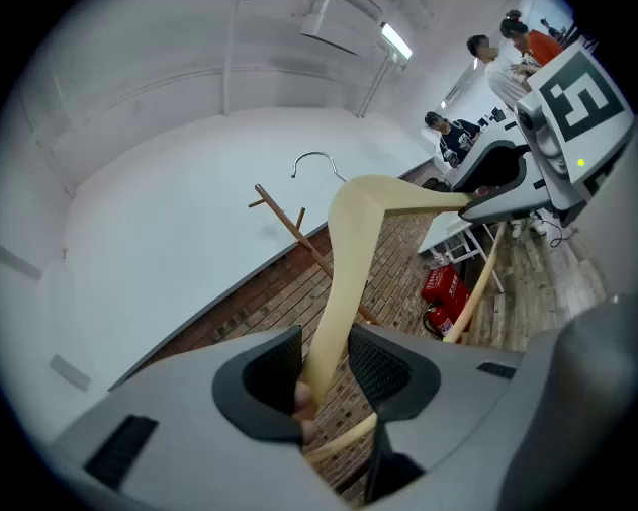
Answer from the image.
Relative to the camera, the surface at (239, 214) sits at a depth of 754 mm.
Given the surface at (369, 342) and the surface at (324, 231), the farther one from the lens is the surface at (324, 231).
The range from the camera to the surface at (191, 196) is 704 mm.
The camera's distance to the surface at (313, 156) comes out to 1136 mm.
